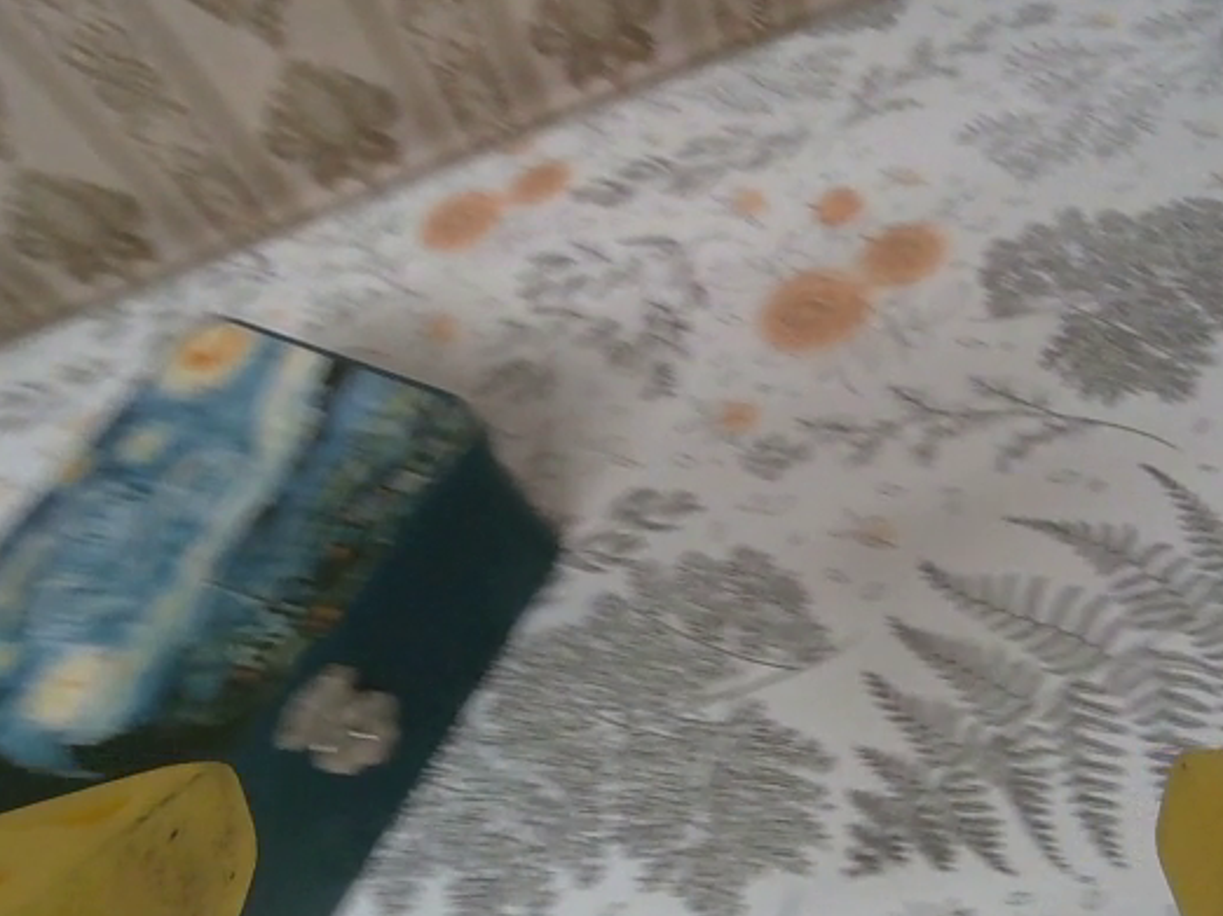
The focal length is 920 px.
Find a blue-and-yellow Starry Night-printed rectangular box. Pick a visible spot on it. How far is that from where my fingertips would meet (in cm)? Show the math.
Where the fingertips would meet: pixel (705, 802), depth ≈ 9.3 cm
Blue-and-yellow Starry Night-printed rectangular box: pixel (277, 572), depth ≈ 23.4 cm
Ahead = object depth - fingertip depth = 23.4 - 9.3 = 14.1 cm
Right of the fingertips ≈ -10.8 cm
Down from the fingertips ≈ -0.5 cm
Distance = √(ahead² + right² + down²) = √(14.1² + (-10.8)² + (-0.5)²) = 17.8 cm
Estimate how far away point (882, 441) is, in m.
0.299
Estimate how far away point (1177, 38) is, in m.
0.370
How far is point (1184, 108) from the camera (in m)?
0.348
